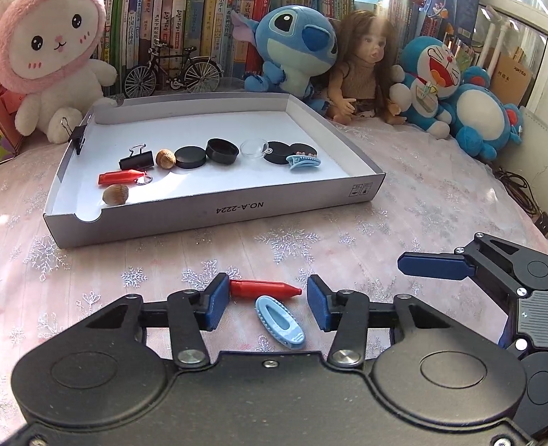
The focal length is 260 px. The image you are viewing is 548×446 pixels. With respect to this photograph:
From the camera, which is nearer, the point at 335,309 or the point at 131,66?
the point at 335,309

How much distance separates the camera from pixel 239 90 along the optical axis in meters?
0.427

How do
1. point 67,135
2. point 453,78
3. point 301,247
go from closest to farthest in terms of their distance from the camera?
1. point 301,247
2. point 67,135
3. point 453,78

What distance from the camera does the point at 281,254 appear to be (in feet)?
0.650

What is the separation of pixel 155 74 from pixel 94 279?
38.4cm

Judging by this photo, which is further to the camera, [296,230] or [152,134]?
[152,134]

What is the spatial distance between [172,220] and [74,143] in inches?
6.23

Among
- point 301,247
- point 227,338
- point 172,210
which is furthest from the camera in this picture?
point 301,247

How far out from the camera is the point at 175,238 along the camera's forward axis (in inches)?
7.42

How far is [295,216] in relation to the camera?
0.755ft

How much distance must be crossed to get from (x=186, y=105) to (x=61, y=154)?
7.32 inches

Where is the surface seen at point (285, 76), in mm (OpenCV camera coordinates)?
(19, -231, 373)

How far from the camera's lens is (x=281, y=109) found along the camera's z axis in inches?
15.57

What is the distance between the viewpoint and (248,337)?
0.149m

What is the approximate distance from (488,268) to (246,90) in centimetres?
37.9

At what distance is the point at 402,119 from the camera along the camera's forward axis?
19.23 inches

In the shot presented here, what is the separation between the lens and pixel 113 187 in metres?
0.186

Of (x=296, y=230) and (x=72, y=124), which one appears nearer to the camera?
(x=296, y=230)

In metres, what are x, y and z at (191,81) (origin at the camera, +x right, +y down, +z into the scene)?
(-0.143, -0.243, 0.393)

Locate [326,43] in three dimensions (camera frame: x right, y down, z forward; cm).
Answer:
(8.5, -28.2, 34.1)

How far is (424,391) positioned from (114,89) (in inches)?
19.95

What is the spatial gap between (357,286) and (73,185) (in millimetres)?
259

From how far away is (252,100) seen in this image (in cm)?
36.8
